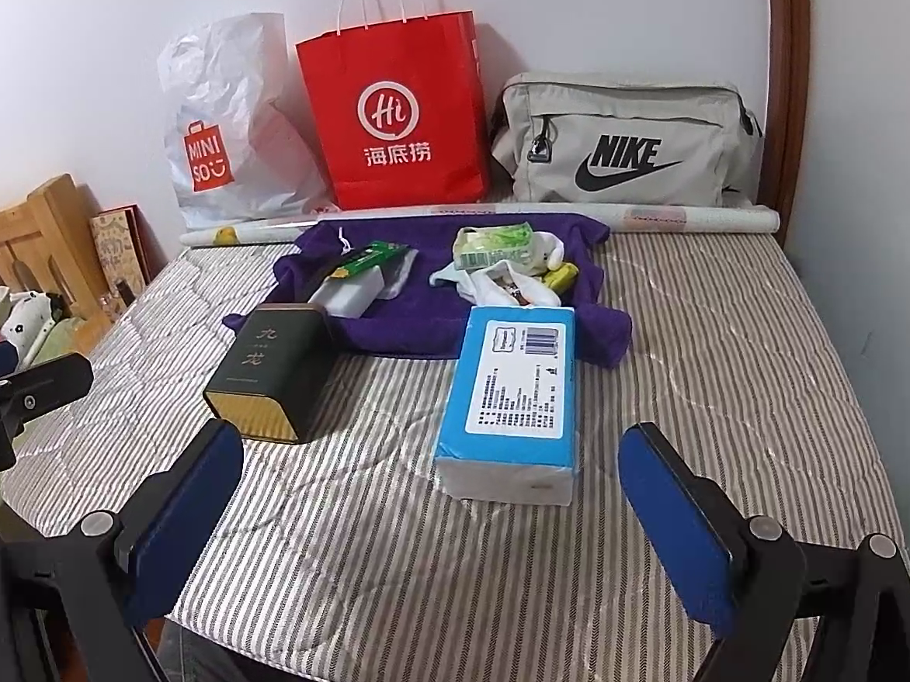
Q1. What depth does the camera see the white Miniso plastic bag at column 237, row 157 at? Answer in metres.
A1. 0.621 metres

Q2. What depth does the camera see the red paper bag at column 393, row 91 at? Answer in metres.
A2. 0.596 metres

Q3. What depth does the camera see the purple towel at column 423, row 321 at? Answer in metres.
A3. 0.437 metres

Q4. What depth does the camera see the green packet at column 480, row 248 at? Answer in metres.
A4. 0.450 metres

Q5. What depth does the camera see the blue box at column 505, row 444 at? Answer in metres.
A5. 0.292 metres

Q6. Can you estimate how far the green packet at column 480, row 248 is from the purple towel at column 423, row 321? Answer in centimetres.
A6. 8.7 centimetres

